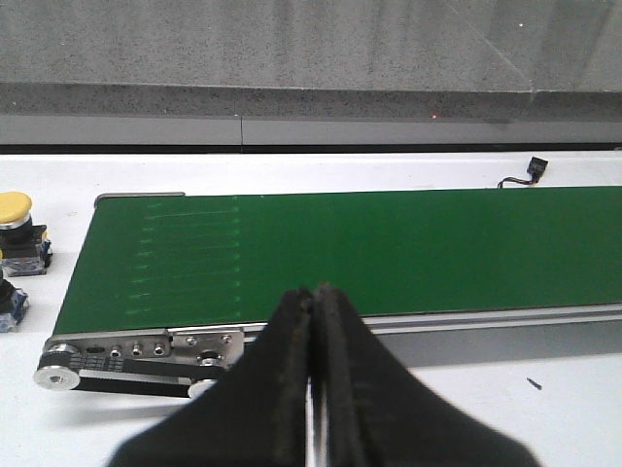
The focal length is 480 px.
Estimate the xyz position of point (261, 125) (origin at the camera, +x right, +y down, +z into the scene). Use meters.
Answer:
(-0.064, -0.112, 0.614)

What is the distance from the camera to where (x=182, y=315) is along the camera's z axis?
34.2 cm

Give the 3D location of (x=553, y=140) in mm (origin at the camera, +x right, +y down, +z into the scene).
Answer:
(344, -101, 684)

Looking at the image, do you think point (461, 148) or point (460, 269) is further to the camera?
point (461, 148)

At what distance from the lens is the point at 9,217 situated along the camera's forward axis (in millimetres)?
404

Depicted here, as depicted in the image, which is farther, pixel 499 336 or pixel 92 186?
pixel 92 186

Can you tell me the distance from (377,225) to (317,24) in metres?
0.438

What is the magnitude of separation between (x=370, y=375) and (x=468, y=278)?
336 mm

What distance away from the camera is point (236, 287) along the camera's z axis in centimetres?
36.6

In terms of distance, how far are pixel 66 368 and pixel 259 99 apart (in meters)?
0.372

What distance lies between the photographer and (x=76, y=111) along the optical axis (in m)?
0.564

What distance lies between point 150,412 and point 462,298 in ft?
0.827

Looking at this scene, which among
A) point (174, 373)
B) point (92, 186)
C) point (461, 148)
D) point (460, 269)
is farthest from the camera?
point (461, 148)

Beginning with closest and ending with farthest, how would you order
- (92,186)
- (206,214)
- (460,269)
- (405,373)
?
(405,373), (460,269), (206,214), (92,186)

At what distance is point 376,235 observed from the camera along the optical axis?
42.3cm

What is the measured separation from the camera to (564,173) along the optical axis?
64.7cm

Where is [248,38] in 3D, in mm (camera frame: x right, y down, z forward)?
(-90, -246, 681)

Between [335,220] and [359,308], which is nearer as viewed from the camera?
[359,308]

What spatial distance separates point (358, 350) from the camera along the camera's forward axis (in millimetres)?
85

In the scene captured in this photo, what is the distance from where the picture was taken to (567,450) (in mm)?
356

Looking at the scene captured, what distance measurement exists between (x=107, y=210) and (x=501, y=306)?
0.339m

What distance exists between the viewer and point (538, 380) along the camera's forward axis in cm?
40.1

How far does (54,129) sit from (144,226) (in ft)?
0.876
